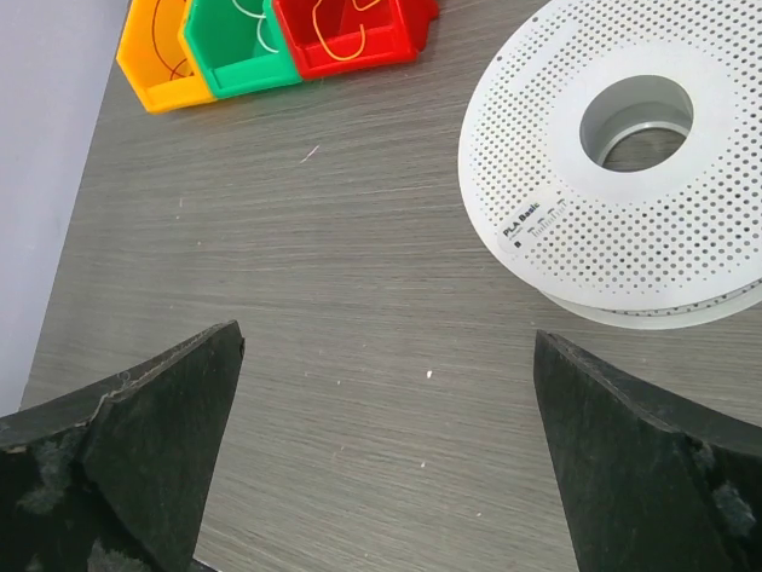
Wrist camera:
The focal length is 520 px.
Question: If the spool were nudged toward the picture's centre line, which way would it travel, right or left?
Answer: left

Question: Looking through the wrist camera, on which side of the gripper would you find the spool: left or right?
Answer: right

